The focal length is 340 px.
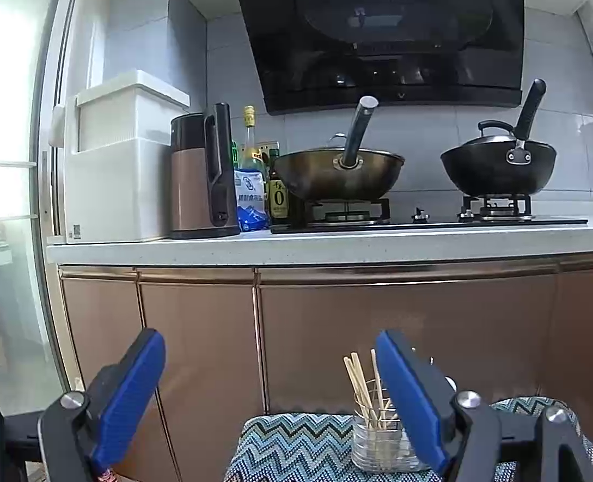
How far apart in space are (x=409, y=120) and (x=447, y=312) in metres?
0.745

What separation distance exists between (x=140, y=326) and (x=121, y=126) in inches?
17.12

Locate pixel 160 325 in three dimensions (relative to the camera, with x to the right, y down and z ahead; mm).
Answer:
(-276, 175, 632)

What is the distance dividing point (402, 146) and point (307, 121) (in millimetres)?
335

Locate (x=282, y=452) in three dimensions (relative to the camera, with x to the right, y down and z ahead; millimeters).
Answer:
(-17, 346, 468)

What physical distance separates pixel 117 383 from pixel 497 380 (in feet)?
2.177

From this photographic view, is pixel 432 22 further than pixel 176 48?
No

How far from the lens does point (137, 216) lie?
24.19 inches

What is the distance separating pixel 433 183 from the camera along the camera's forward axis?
1048mm

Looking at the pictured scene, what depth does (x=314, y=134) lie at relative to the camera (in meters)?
1.102

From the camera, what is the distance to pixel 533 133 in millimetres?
946

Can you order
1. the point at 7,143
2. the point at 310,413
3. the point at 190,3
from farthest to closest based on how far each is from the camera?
the point at 190,3 → the point at 7,143 → the point at 310,413

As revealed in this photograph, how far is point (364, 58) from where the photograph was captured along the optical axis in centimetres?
90.4

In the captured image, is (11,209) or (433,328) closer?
(433,328)

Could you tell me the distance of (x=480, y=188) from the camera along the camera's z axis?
2.373 feet

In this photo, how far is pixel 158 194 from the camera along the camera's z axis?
661 mm

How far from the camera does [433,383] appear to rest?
0.279ft

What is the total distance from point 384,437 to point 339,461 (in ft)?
0.334

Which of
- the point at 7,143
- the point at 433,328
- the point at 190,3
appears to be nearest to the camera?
the point at 433,328

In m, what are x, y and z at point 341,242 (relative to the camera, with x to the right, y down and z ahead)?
(0.072, 0.002, 0.538)

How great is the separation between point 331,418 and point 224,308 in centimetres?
29.2

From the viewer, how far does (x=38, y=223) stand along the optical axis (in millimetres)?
798
